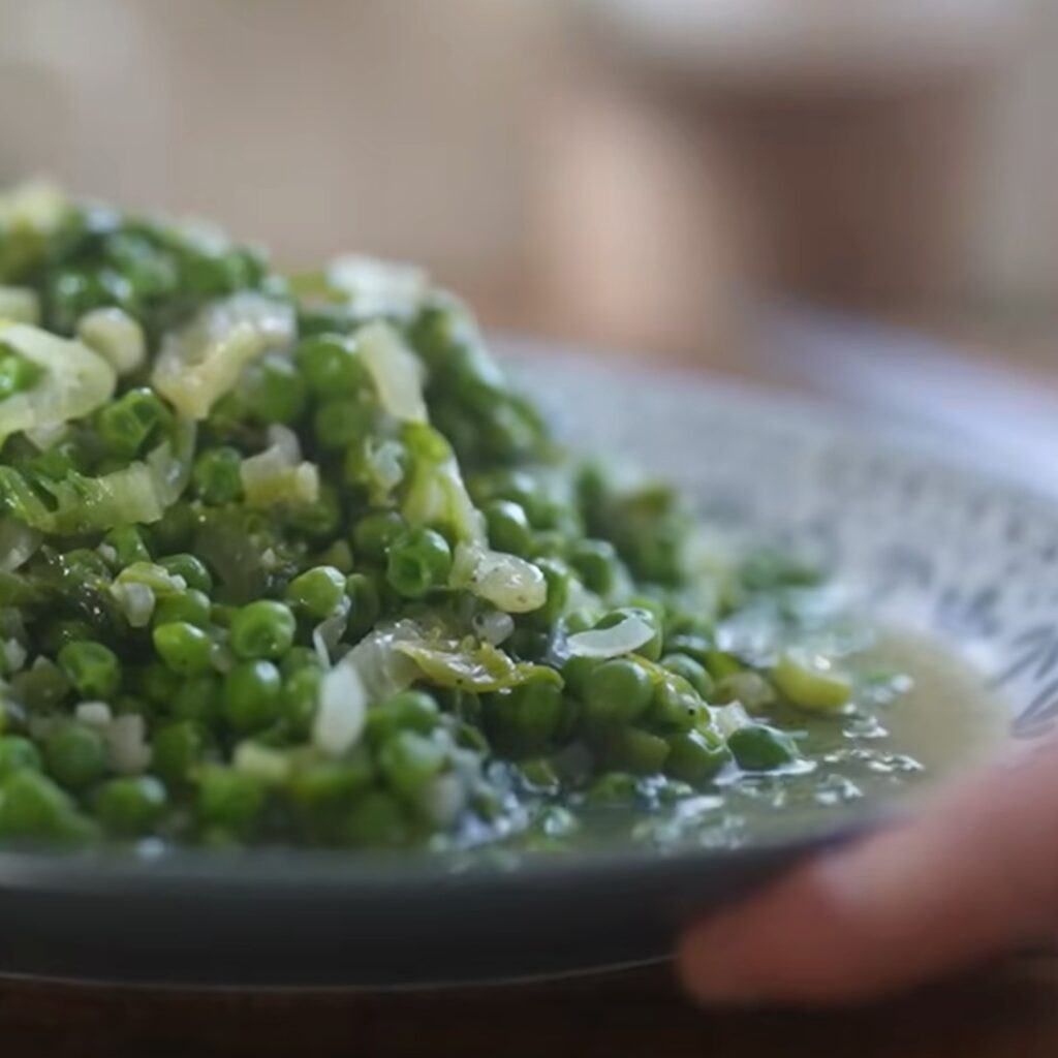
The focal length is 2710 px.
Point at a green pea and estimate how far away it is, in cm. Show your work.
Location: (525, 717)
Endpoints: (493, 744), (561, 688)
Size in pixels = √((561 - 493)² + (744 - 688)²) = 88 px
True size ≈ 1.0 cm
Distance = focal length × true size / size in pixels = 2710 × 1.0 / 88 = 30.8 cm
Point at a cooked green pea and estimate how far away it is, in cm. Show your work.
Location: (810, 681)
Endpoints: (776, 664), (847, 699)
Size in pixels = √((847 - 776)² + (699 - 664)²) = 79 px
True size ≈ 1.1 cm
Distance = focal length × true size / size in pixels = 2710 × 1.1 / 79 = 37.7 cm
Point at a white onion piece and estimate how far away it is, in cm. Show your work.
Location: (393, 371)
Endpoints: (369, 323), (416, 422)
Size in pixels = √((416 - 369)² + (422 - 323)²) = 110 px
True size ≈ 1.4 cm
Distance = focal length × true size / size in pixels = 2710 × 1.4 / 110 = 34.5 cm
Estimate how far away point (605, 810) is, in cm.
30.8
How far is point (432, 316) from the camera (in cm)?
38.2
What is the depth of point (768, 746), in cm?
33.1
